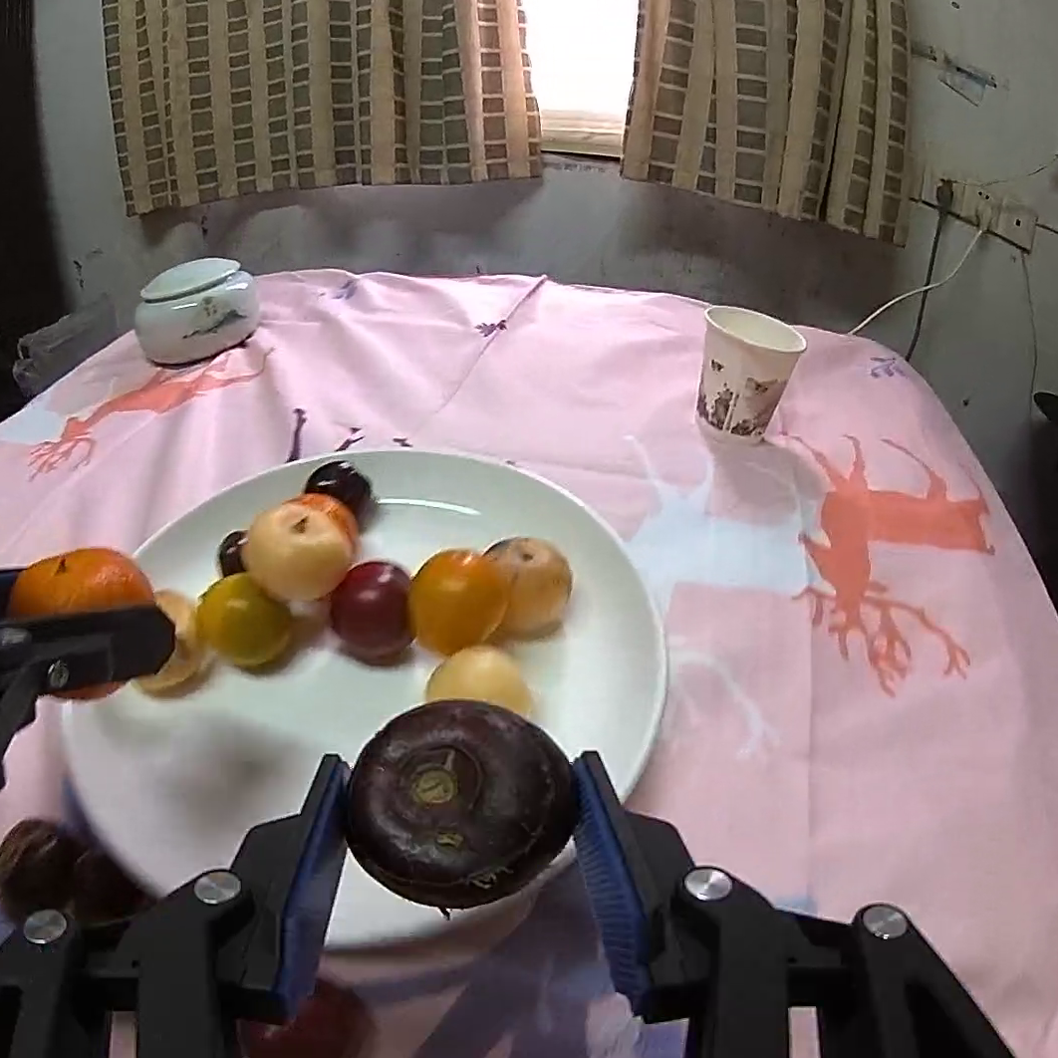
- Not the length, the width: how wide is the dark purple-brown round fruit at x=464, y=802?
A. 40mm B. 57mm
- A
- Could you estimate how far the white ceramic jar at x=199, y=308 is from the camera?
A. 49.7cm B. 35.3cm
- A
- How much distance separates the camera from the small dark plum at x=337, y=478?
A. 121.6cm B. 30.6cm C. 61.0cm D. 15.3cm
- B
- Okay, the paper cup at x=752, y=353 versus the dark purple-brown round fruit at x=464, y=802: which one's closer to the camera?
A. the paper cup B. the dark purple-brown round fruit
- B
